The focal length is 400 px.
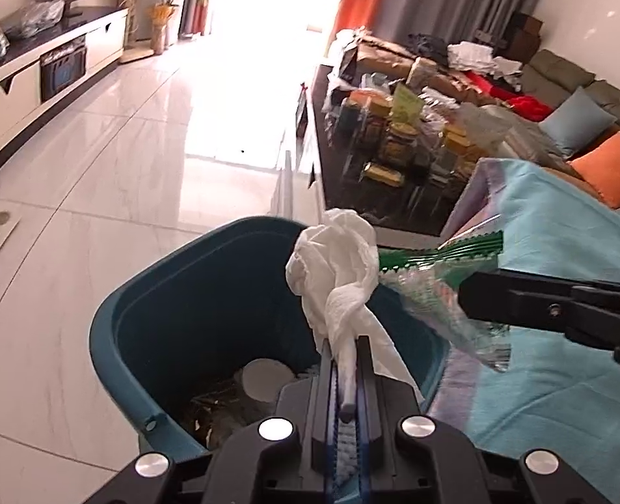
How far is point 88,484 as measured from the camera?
1.975 feet

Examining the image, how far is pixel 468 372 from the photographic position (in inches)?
8.06

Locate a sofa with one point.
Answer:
(610, 120)

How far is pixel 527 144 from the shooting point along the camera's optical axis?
174.6 centimetres

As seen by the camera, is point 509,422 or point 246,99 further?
point 246,99

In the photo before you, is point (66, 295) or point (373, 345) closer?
point (373, 345)

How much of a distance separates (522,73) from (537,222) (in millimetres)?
3041

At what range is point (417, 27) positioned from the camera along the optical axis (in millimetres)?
3151

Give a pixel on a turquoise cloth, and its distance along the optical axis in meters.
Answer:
(589, 245), 0.319 meters

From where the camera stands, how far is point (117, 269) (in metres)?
1.056

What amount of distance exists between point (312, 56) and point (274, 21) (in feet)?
2.004

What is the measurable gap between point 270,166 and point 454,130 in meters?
0.878

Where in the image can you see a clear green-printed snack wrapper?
[436,297]

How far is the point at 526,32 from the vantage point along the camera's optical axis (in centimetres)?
277.7

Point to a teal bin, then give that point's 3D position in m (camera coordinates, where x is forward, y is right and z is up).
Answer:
[156, 309], at (0.257, -0.105, -0.039)

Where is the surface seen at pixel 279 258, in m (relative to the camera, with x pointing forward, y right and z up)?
(0.321, -0.025, -0.005)

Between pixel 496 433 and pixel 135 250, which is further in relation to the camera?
pixel 135 250

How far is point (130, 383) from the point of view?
0.616ft

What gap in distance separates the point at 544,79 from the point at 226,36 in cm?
274.1

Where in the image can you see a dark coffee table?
(366, 200)

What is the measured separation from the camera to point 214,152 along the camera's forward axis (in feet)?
5.522

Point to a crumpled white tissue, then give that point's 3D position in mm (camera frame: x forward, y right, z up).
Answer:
[334, 271], at (136, 8, -7)

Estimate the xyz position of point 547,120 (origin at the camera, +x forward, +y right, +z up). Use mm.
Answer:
(2067, 1457, 818)
